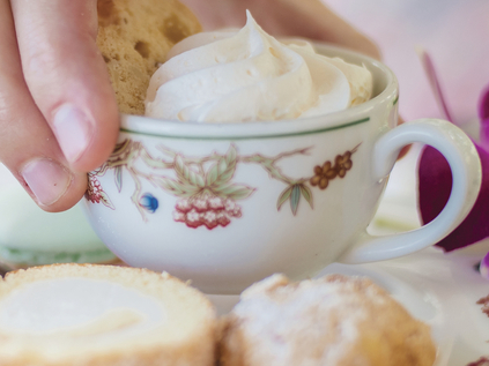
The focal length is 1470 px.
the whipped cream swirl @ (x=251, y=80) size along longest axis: 5.4 centimetres
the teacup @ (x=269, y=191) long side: 9.5 centimetres
